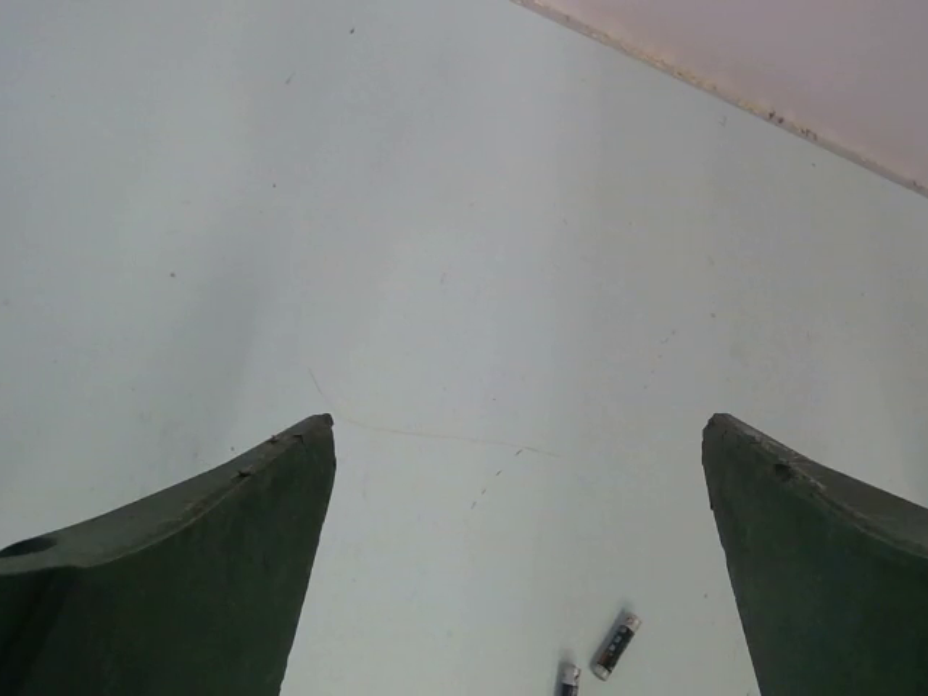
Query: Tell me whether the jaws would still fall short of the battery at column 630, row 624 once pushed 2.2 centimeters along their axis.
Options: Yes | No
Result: Yes
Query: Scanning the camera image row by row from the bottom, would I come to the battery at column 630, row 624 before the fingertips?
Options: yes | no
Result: yes
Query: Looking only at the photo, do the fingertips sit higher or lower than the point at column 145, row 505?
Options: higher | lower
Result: higher
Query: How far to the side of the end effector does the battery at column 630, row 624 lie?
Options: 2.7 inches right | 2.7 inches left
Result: 2.7 inches right
